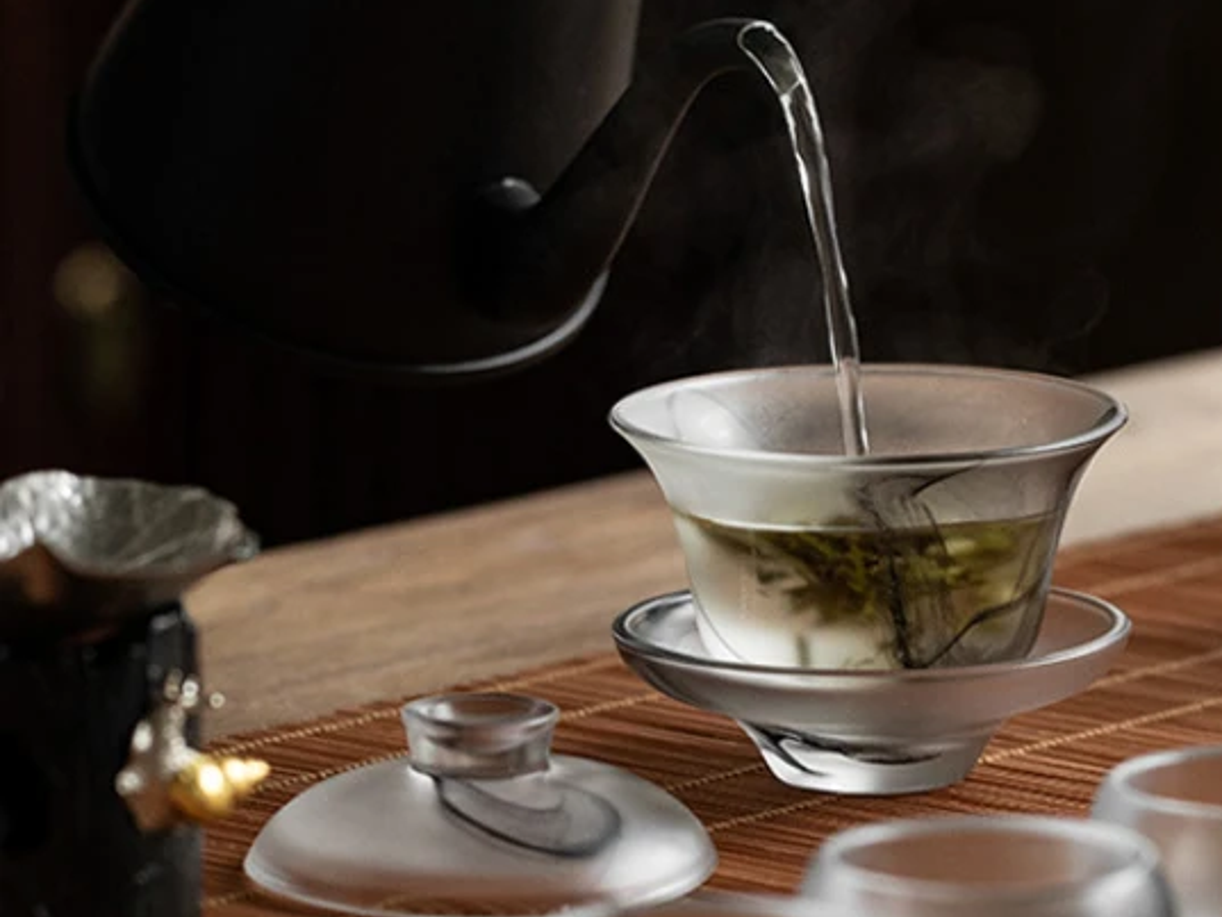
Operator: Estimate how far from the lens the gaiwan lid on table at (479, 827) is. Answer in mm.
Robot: 930
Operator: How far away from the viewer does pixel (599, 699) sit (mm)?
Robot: 1073
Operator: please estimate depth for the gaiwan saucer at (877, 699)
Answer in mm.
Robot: 970
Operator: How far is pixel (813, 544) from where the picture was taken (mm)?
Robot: 982
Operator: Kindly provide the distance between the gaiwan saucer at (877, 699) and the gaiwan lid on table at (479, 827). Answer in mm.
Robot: 86
